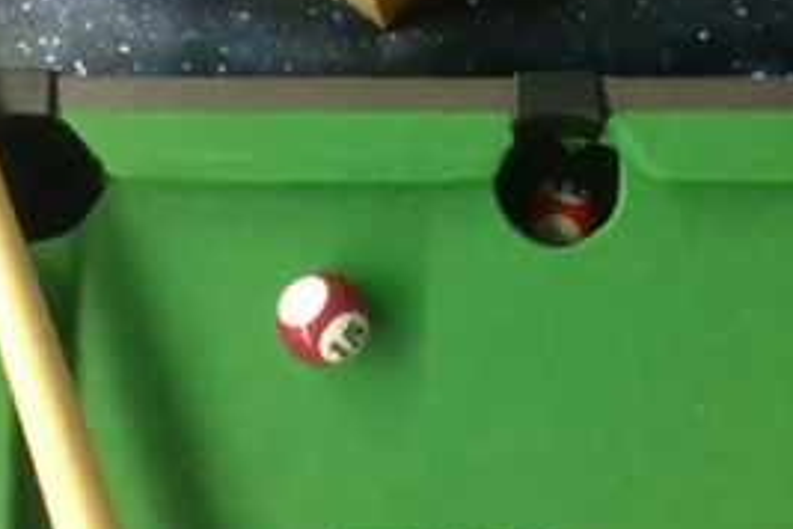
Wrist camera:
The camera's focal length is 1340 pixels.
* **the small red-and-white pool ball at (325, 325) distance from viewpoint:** 34.0 centimeters
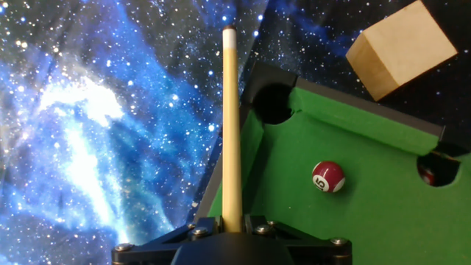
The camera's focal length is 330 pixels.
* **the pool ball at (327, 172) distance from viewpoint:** 25.6 centimeters
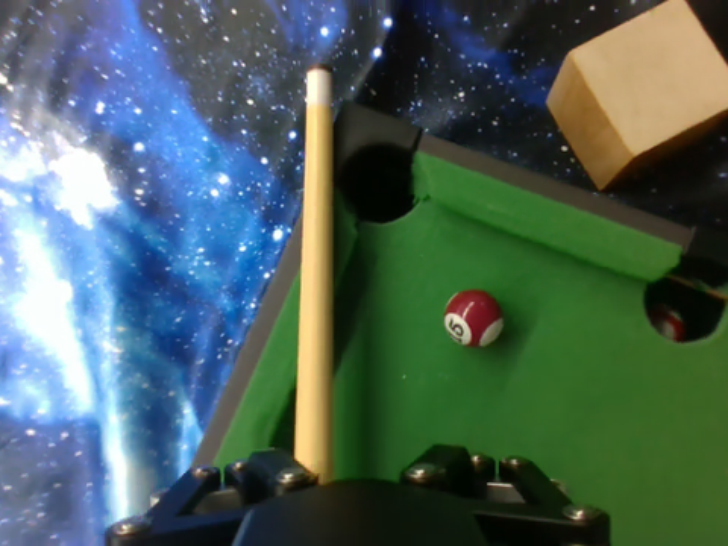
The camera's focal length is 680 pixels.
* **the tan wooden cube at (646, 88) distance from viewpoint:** 31.2 centimeters
